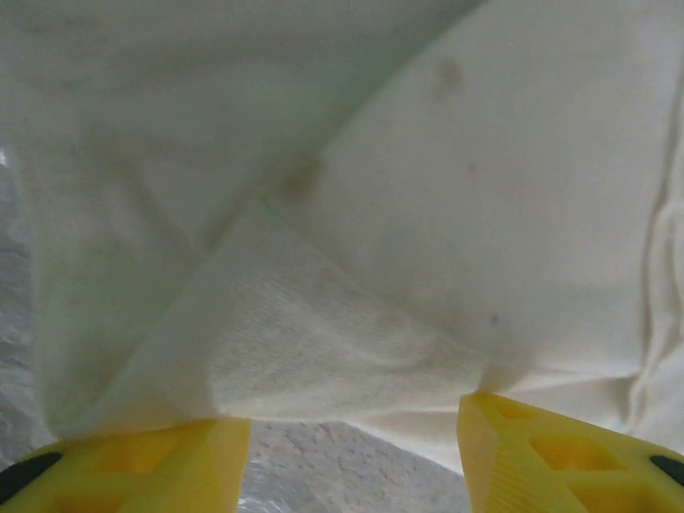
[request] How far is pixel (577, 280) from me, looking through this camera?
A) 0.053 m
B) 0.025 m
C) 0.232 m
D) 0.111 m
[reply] D
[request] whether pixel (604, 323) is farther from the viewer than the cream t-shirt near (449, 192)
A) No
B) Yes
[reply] B
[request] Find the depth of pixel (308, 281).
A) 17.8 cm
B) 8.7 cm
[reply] B
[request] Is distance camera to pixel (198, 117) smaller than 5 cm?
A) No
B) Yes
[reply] A
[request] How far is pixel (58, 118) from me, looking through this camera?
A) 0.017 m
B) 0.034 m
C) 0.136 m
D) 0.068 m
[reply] D
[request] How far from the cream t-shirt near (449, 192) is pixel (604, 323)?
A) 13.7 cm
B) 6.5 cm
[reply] B
